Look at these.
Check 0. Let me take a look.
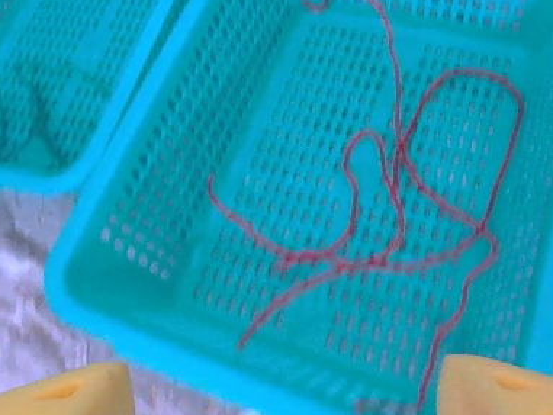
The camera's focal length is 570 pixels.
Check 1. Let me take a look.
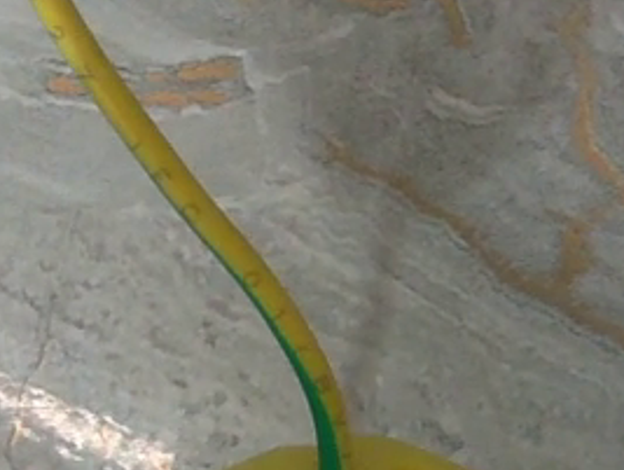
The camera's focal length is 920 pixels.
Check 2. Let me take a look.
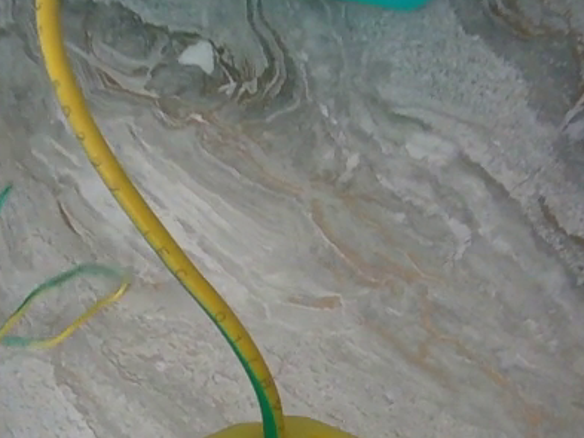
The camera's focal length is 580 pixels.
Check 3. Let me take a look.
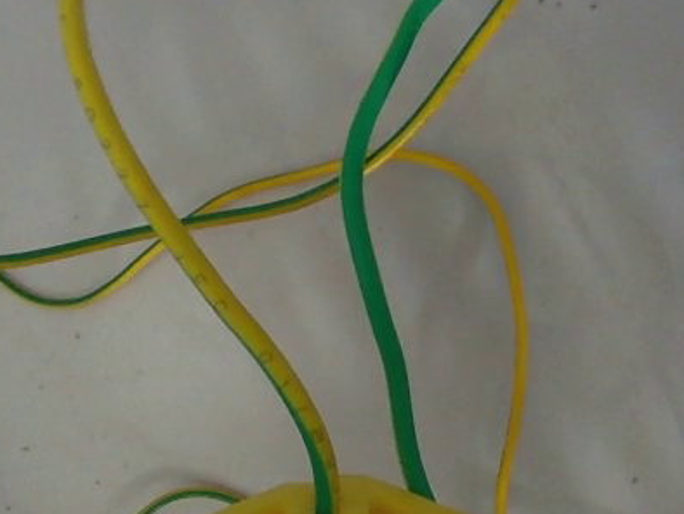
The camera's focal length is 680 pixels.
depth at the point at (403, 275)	12 centimeters
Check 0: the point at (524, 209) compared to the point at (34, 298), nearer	The point at (524, 209)
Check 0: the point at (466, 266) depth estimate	38 centimeters
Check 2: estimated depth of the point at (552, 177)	27 centimeters
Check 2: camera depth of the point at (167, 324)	28 centimeters
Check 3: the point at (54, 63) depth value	13 centimeters
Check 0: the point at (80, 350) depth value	41 centimeters
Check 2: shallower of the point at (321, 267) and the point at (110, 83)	The point at (321, 267)
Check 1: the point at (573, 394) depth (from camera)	11 centimeters
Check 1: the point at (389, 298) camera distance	11 centimeters
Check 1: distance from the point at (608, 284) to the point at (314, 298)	3 centimeters
